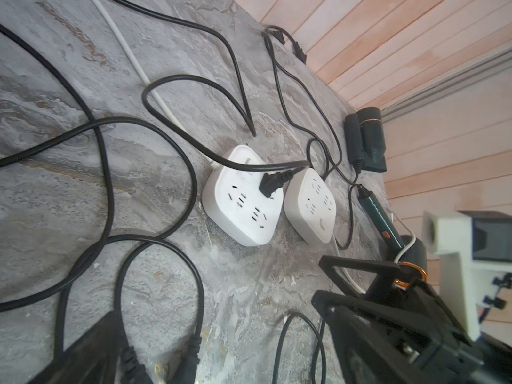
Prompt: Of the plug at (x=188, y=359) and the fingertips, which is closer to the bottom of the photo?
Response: The plug at (x=188, y=359).

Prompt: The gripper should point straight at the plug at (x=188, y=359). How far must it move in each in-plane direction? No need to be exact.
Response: Left by 0.03 m; down by 0.11 m.

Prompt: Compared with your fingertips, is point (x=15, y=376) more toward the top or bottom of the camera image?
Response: Bottom.

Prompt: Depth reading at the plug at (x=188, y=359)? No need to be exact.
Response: 0.18 m.

